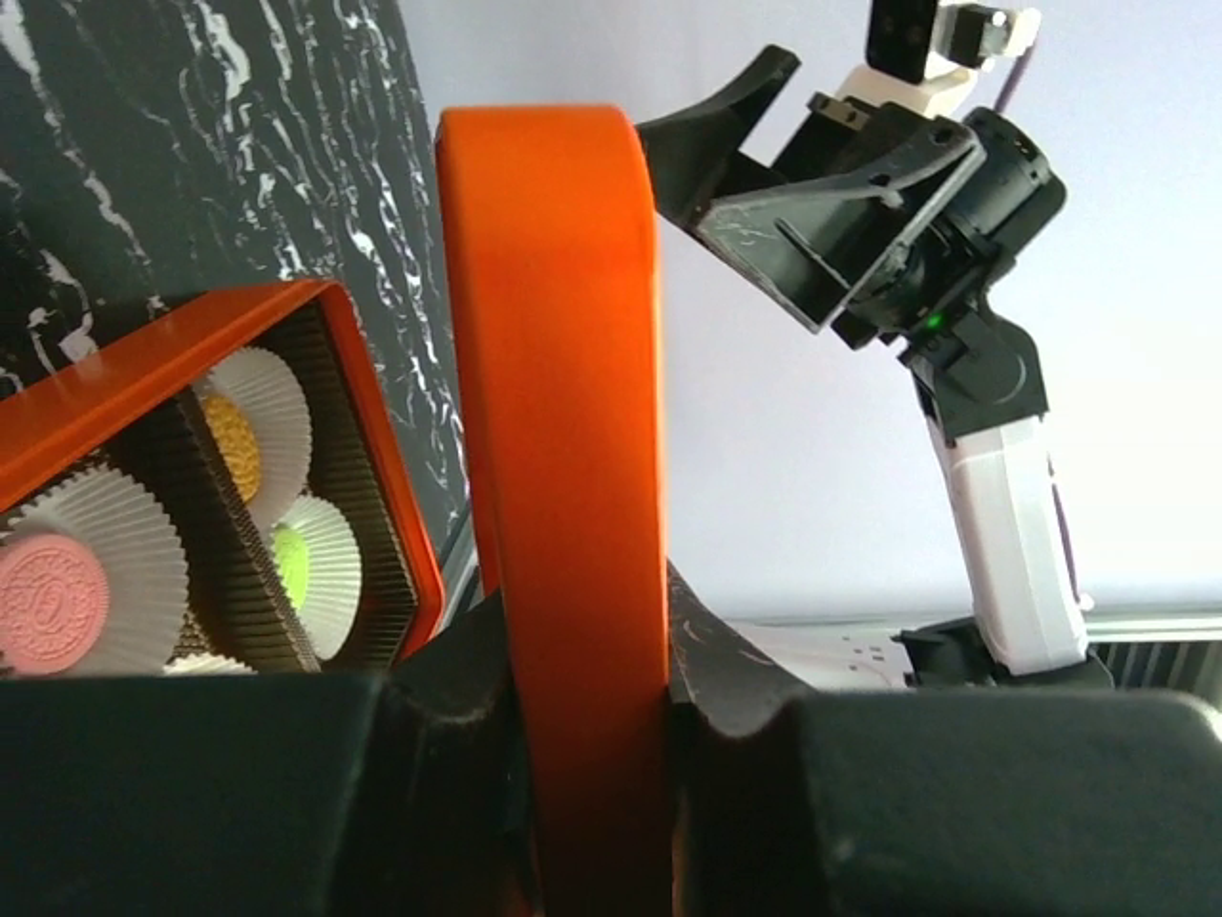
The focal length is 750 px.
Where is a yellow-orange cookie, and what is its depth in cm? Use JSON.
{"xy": [231, 428], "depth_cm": 32.0}
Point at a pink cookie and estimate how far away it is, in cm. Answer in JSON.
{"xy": [52, 581], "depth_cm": 23.5}
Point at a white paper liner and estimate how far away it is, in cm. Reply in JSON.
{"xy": [100, 507], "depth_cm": 23.8}
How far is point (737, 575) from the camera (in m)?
0.872
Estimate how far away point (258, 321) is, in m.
0.285
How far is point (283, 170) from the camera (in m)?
0.405
